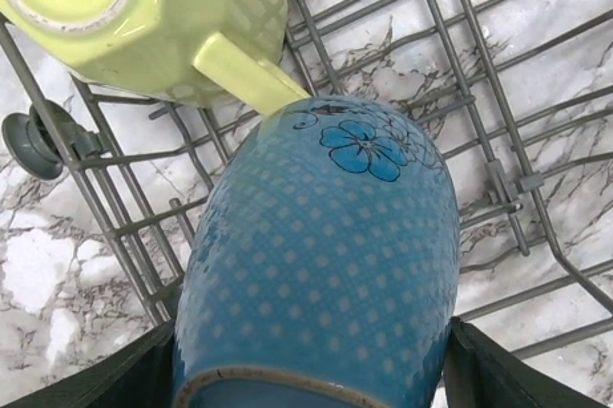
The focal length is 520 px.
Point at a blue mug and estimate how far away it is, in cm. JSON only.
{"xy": [318, 295], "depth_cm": 10.5}
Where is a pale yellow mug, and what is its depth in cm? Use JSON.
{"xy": [176, 23], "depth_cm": 16.1}
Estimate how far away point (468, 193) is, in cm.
27.6
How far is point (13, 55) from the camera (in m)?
0.187
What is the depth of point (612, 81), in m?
0.255
